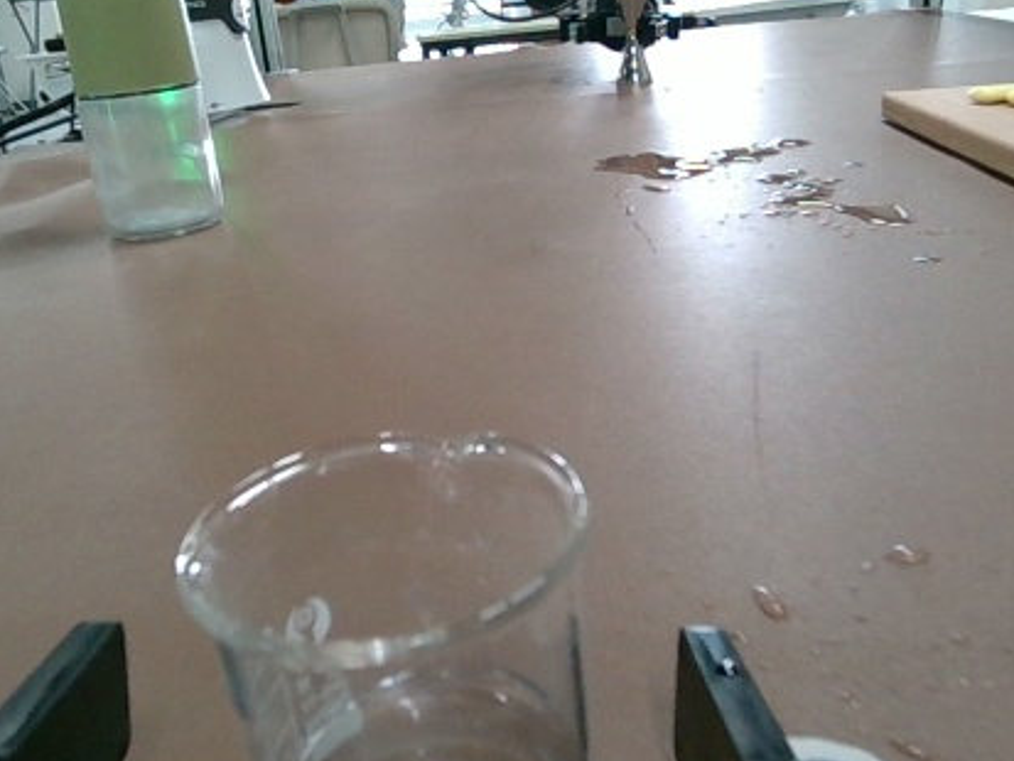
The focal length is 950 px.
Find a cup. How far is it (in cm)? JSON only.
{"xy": [396, 676], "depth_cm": 16.9}
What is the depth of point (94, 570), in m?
0.22
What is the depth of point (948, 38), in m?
1.12
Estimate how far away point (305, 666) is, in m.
0.16
